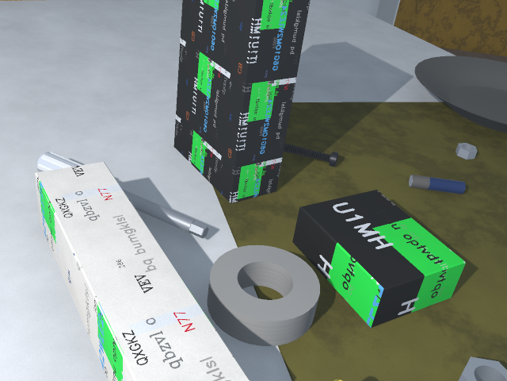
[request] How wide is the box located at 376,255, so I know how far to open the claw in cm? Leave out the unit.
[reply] 9.0
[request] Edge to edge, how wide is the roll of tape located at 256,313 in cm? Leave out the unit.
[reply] 6.0
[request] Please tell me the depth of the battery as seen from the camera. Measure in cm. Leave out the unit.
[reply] 46.3
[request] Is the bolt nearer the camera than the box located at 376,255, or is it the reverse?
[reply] box
